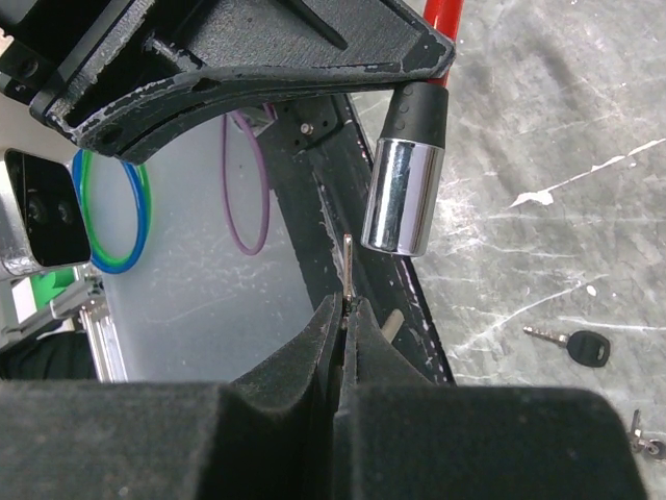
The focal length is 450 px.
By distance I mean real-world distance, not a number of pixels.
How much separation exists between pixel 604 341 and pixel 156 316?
553 mm

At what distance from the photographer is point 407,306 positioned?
1.377 ft

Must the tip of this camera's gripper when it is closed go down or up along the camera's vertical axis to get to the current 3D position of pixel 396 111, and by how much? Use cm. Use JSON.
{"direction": "up", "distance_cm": 6.5}

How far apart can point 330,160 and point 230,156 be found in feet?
0.478

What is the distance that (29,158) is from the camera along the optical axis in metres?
0.160

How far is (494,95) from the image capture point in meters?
0.367

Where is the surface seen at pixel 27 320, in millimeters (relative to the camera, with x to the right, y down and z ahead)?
(-544, 126, 842)

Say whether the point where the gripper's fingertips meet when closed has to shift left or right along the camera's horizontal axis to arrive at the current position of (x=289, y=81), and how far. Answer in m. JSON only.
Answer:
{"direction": "left", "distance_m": 0.019}

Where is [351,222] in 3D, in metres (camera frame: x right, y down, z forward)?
(0.019, -0.028, 0.453)

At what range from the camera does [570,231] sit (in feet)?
1.104

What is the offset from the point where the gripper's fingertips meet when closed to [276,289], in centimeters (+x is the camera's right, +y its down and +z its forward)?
(-6.7, 2.6, 36.2)

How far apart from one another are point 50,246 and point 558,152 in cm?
33.5

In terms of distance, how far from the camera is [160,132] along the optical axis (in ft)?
0.544

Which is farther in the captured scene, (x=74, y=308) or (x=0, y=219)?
(x=74, y=308)

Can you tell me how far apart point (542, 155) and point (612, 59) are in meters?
0.082

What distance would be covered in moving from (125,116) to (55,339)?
0.877 meters

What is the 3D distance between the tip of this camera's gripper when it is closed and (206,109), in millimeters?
86

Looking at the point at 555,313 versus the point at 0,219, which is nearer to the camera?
the point at 0,219

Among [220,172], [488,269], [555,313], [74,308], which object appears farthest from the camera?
[74,308]

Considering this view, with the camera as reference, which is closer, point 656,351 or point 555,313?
point 656,351

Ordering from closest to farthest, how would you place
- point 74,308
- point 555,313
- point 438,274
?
point 555,313
point 438,274
point 74,308

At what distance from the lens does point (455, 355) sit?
1.295ft

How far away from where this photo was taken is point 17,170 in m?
0.153

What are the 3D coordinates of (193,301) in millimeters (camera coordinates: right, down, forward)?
(-180, 67, 599)

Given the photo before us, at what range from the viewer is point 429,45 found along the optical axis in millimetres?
150

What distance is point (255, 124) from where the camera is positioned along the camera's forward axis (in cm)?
52.0

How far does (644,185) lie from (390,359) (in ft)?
1.021
